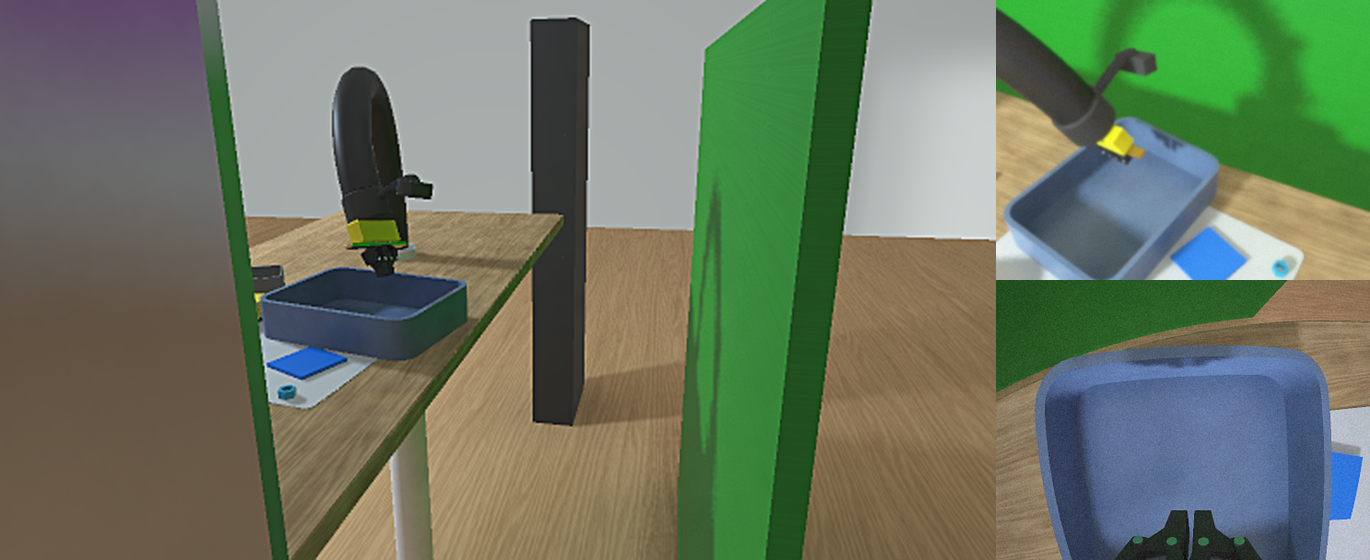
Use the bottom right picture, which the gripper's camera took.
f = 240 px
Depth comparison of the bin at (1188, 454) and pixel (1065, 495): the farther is the bin at (1188, 454).
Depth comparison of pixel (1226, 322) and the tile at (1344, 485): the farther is pixel (1226, 322).
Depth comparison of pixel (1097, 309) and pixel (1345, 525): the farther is pixel (1097, 309).
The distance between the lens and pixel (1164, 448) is 20 centimeters.
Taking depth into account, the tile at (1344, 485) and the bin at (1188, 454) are 18 centimeters apart.
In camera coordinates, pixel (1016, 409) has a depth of 19 centimeters.
